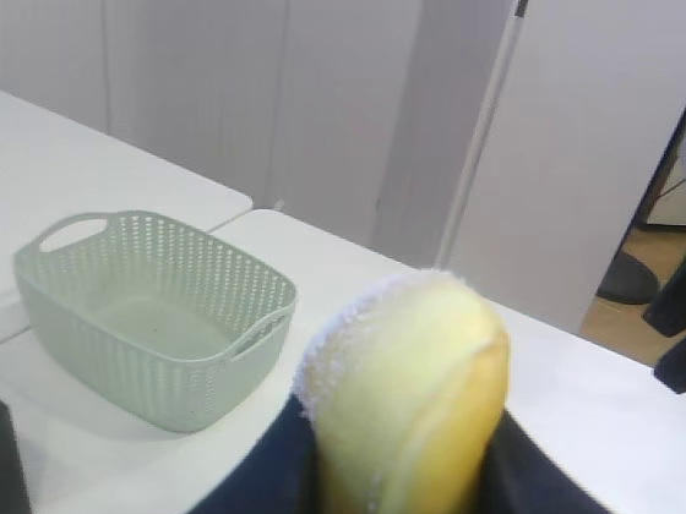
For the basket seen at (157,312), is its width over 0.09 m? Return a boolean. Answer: True
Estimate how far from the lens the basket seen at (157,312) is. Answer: 23.4 in.
